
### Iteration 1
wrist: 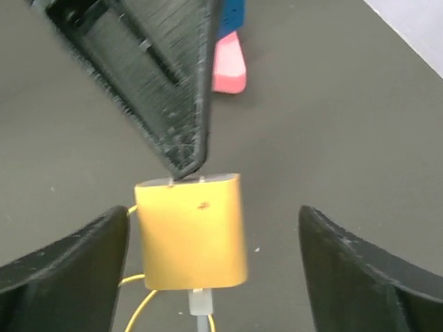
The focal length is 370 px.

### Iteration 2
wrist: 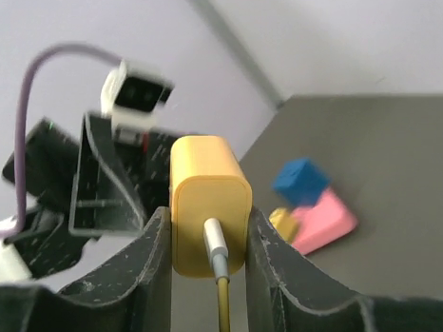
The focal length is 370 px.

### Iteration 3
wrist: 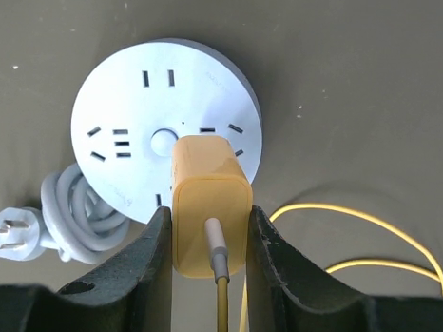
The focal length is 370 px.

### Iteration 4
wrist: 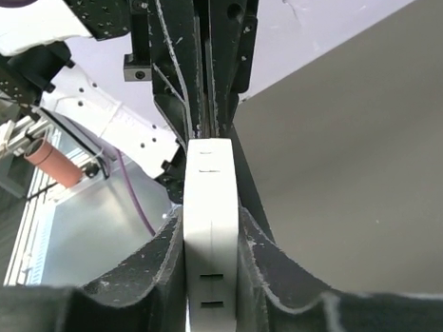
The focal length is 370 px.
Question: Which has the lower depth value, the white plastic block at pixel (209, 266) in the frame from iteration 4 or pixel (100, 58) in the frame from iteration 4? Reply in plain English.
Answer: The nearer one is the white plastic block at pixel (209, 266) in the frame from iteration 4.

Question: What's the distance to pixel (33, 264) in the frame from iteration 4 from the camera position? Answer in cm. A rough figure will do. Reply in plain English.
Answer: 83 cm.

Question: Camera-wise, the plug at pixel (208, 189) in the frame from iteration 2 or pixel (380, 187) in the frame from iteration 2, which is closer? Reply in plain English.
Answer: The plug at pixel (208, 189) in the frame from iteration 2 sits closer.

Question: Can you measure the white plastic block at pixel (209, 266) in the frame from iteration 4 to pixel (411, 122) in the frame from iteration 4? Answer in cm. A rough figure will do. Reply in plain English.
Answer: The distance is about 55 cm.

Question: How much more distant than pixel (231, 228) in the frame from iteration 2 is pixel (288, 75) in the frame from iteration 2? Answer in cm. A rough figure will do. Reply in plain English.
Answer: It's 80 cm farther away.

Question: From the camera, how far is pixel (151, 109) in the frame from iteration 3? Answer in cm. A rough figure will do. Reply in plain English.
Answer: Depth: 19 cm.

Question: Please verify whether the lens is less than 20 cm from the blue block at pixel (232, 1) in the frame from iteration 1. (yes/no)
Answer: no

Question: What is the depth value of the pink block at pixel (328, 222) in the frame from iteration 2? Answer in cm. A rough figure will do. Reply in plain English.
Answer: Somewhere near 56 cm.

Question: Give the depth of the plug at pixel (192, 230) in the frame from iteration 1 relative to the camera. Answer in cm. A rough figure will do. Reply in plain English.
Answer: The plug at pixel (192, 230) in the frame from iteration 1 sits about 14 cm away.

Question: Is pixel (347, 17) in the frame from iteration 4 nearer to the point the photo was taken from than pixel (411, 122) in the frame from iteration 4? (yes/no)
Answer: no

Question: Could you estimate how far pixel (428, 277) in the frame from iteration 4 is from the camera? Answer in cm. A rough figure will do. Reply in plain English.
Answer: Roughly 43 cm from the viewpoint.

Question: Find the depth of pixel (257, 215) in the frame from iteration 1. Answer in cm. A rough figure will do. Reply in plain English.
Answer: That's 44 cm.

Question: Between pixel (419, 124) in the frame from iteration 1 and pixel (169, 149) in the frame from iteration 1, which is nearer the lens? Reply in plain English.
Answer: I'd say pixel (169, 149) in the frame from iteration 1.

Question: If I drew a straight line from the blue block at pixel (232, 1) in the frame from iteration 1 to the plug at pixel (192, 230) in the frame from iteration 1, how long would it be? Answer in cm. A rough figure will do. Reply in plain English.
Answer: I get 39 cm.

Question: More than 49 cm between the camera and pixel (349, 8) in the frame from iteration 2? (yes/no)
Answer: yes

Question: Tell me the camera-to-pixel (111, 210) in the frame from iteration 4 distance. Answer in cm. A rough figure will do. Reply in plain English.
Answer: About 81 cm.

